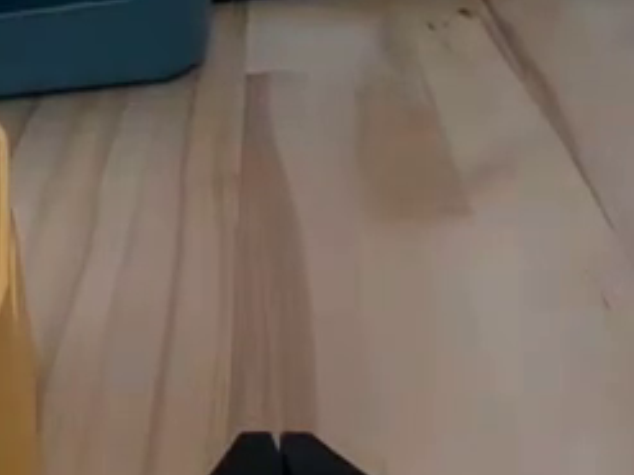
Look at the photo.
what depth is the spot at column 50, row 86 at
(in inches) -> 17.6 in
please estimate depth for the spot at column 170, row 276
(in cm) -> 31.5 cm
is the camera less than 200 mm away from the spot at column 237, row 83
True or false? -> false
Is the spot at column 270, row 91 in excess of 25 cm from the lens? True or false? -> true
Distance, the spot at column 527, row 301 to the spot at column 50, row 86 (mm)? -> 285 mm
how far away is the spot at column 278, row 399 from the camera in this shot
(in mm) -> 259 mm
